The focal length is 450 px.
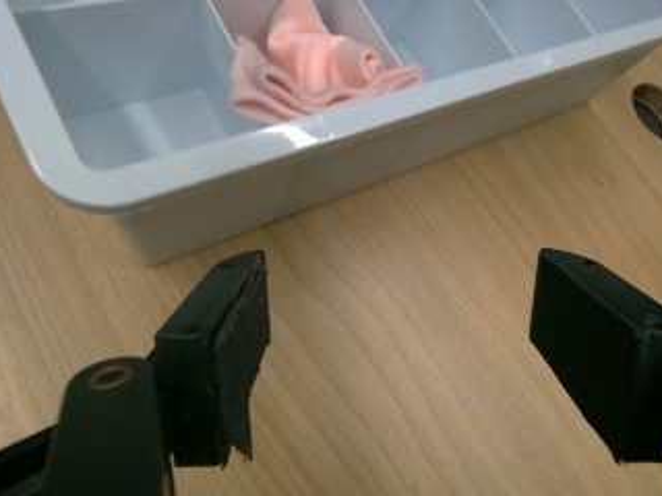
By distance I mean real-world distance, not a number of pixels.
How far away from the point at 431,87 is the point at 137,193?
0.09m

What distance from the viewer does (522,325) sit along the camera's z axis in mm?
212

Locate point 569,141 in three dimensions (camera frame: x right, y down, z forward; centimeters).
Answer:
(14.6, -6.5, 26.3)

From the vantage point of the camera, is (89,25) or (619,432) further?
(89,25)

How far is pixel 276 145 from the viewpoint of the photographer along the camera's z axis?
0.12 meters

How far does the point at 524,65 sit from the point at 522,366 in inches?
5.20

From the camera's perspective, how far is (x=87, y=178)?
0.10m

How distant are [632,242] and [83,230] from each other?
27.8 centimetres

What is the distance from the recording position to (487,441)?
188 millimetres

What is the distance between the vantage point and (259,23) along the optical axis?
188mm

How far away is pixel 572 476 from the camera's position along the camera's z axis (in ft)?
0.63

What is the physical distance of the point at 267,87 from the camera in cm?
15.3

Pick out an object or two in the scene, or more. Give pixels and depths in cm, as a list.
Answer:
- pink cloth (315, 65): 18.0 cm

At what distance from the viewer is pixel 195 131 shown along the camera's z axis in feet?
0.66

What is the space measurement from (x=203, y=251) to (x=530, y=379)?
6.18 inches

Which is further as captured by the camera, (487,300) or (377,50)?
(487,300)

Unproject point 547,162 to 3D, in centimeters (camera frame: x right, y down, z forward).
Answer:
(12.6, -5.0, 25.3)
